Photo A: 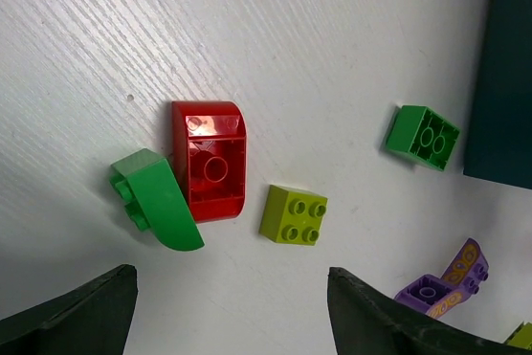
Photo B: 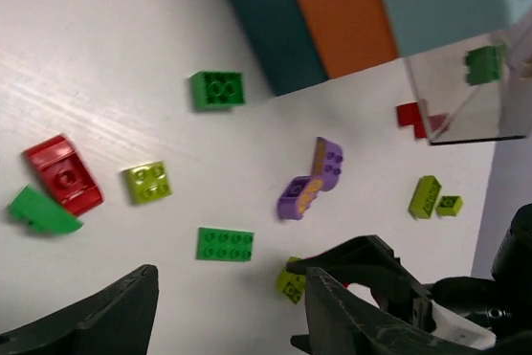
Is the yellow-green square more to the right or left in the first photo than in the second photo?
Right

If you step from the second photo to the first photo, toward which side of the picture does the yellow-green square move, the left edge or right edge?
Right edge

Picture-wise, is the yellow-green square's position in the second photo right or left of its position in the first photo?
Left

